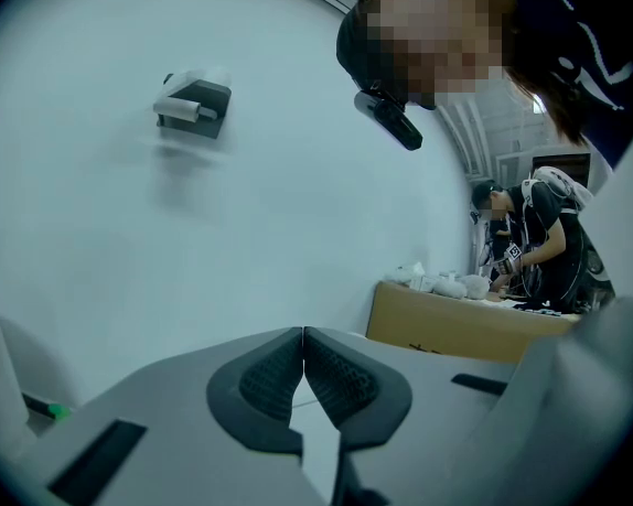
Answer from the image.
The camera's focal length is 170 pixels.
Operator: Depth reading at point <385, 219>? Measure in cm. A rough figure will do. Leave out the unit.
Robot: 76
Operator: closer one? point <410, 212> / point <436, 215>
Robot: point <410, 212>
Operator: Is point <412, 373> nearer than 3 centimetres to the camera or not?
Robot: no
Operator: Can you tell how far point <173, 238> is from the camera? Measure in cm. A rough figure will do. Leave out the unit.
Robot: 33
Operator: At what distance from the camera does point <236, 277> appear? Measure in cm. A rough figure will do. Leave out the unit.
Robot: 43
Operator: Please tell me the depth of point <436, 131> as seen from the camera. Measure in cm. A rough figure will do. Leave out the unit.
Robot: 119
